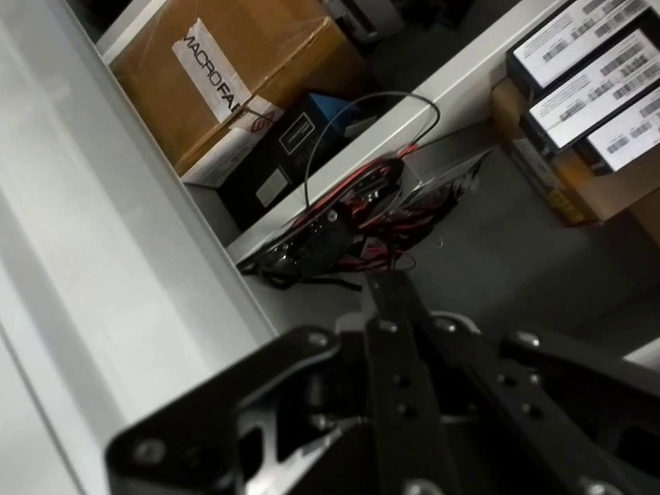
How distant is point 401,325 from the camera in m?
0.129

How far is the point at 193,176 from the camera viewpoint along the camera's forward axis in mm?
593

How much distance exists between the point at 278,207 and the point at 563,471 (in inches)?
18.08

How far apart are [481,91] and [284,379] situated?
19.45 inches

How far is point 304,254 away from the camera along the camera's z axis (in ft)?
1.949

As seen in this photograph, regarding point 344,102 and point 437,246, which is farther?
point 437,246

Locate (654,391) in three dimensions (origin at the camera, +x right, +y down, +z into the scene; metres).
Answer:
(0.064, 0.029, 0.105)

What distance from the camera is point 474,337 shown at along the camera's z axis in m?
0.126

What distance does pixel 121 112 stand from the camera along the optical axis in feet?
1.695

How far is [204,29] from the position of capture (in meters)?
0.543

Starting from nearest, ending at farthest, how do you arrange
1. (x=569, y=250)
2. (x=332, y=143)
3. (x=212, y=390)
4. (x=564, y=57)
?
(x=212, y=390) → (x=564, y=57) → (x=332, y=143) → (x=569, y=250)

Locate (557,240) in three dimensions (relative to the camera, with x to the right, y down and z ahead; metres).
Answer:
(0.336, -0.010, 0.775)

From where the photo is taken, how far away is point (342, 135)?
0.588 meters

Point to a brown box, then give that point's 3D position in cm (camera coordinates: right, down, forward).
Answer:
(234,62), at (-10.3, -19.8, 53.3)

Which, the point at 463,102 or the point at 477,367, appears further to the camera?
the point at 463,102

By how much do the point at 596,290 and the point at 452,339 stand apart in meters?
0.729

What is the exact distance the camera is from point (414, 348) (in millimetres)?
117

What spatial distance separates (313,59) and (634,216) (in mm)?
384
